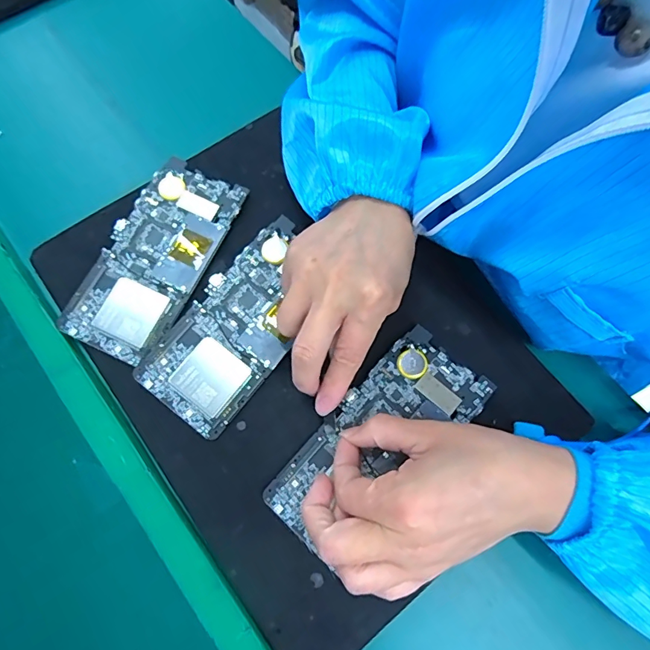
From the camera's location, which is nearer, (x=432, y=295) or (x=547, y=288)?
(x=547, y=288)

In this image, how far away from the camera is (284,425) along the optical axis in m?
0.295

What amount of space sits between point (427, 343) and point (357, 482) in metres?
0.112

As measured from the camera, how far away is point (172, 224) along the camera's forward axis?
330 mm

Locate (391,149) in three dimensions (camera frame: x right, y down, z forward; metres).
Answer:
(0.041, -0.110, 0.276)

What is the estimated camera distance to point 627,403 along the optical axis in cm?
31.6

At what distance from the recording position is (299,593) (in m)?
0.263

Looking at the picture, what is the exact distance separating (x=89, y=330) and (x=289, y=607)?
22.2 centimetres

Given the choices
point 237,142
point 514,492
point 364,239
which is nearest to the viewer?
point 514,492

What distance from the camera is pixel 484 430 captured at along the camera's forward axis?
0.247 metres

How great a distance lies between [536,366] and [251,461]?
213 mm

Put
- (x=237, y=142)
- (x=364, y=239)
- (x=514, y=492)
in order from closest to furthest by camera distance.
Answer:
(x=514, y=492) < (x=364, y=239) < (x=237, y=142)

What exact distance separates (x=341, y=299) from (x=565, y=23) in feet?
0.516

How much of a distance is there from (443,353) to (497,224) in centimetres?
9.3

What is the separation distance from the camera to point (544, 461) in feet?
0.759

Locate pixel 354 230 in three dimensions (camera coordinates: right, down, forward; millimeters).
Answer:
(18, -59, 275)

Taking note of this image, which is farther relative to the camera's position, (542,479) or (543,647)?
(543,647)

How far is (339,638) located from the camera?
0.841 ft

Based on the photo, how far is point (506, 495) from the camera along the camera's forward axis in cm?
22.5

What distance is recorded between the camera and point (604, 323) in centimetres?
22.5

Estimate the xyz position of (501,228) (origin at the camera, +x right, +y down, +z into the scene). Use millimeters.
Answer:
(105, -58, 262)

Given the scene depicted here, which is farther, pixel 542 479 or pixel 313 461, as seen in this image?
pixel 313 461

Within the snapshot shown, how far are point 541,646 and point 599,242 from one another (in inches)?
47.08
